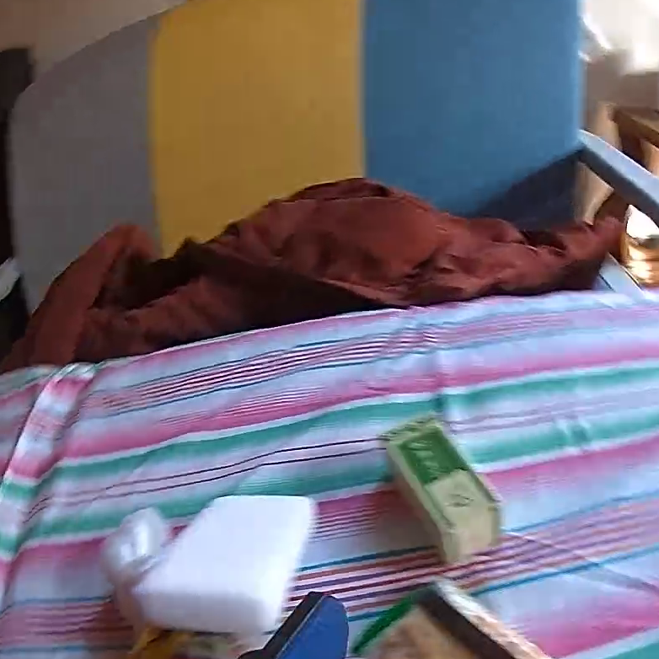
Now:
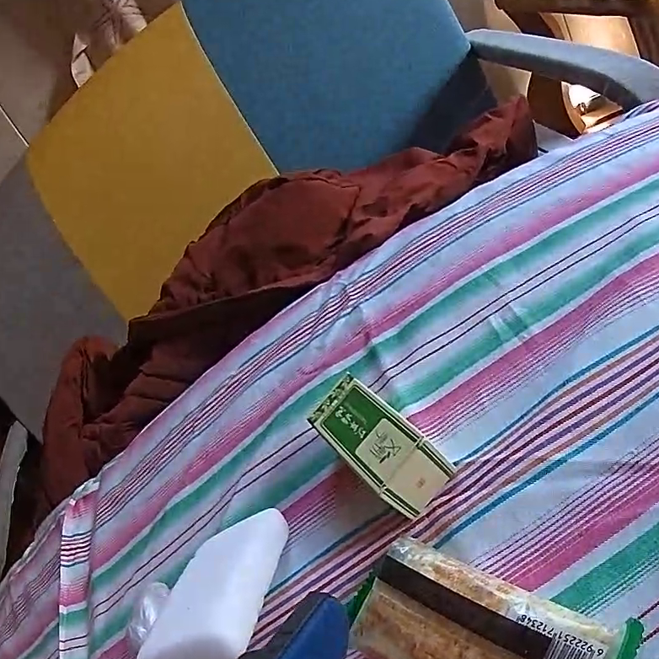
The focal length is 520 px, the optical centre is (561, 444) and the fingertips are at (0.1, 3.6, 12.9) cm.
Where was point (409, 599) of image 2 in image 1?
[449, 635]
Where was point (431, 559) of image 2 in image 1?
[473, 607]
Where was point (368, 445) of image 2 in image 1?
[443, 487]
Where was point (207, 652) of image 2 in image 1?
[220, 616]
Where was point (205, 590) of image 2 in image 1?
[227, 553]
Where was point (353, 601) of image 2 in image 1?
[376, 616]
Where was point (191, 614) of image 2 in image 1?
[207, 570]
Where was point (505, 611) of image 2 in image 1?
out of view
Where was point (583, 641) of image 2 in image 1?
out of view
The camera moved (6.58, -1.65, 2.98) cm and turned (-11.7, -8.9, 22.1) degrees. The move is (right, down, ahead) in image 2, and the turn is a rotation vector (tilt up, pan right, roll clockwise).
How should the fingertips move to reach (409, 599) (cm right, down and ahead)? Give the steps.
Same point in image 1: (449, 635)
Lens distortion: noticeable, but triangulation still works here
Corrected for the turn = (449, 635) rotated by (11.7, 8.9, -22.1) degrees = (588, 533)
Shift in x = 588 − 409 = 179 px
Pixels from centre = 588 − 561 = 27 px
Depth = (focal length × move right − pixels from centre × move ahead) / shift = (520 × 6.58 − 27 × 2.98) / 179 = (3421.6 − 80.46) / 179 = 3341.14 / 179 = 18.7 cm
Right of the camera ≈ -5.8 cm
Down from the camera ≈ 5.9 cm
From the fingertips = (right, down, depth) − fingertips = (-5.8, 5.9, 18.7) − (0.1, 3.6, 12.9) = (-5.9, 2.3, 5.8) cm
If I closed now, would that point be between the fingertips? no
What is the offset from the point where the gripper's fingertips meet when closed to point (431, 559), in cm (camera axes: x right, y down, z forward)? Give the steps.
Same point in image 1: (473, 607)
Lens distortion: small
Corrected for the turn = (473, 607) rotated by (11.7, 8.9, -22.1) degrees = (599, 502)
Shift in x = 599 − 431 = 168 px
Pixels from centre = 599 − 561 = 38 px
Depth = (focal length × move right − pixels from centre × move ahead) / shift = (520 × 6.58 − 38 × 2.98) / 168 = (3421.6 − 113.24) / 168 = 3308.36 / 168 = 19.7 cm
Right of the camera ≈ -5.1 cm
Down from the camera ≈ 4.5 cm
From the fingertips = (right, down, depth) − fingertips = (-5.1, 4.5, 19.7) − (0.1, 3.6, 12.9) = (-5.2, 0.9, 6.8) cm
If I closed now, would that point be between the fingertips? no
